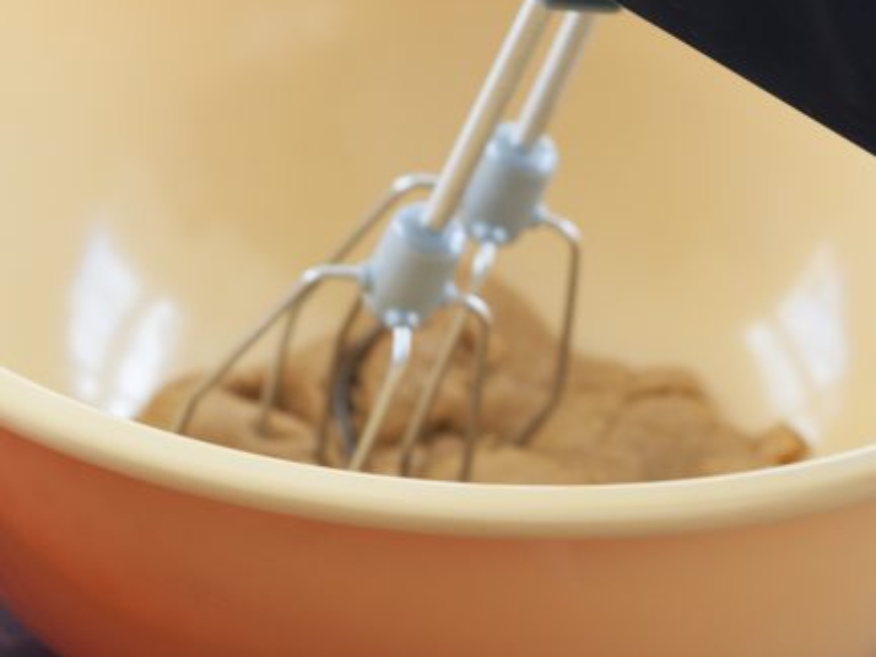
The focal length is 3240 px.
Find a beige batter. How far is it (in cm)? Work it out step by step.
Location: (514, 388)
Edge pixels: (155, 400), (806, 449)
Size in pixels = sqrt((806 - 155)^2 + (449 - 400)^2) = 653 px
Real size ≈ 17.7 cm
Depth = focal length * real size / size in pixels = 3240 * 17.7 / 653 = 87.8 cm
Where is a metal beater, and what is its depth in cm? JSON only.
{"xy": [439, 250], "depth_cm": 80.7}
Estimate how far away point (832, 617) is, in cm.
71.9
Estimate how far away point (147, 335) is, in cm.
91.3
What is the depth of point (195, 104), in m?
0.94
